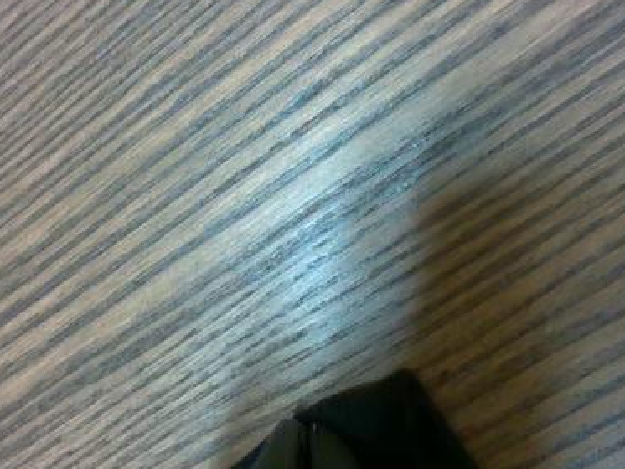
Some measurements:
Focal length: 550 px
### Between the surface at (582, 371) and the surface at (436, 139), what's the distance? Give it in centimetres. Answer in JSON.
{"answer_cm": 4.5}

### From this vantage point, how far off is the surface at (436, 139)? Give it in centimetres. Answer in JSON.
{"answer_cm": 9.5}

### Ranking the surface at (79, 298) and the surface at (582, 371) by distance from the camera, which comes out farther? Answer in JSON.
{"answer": "surface at (79, 298)"}

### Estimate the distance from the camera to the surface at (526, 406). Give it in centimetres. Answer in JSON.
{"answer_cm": 9.1}

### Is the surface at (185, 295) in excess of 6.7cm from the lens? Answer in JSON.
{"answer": true}

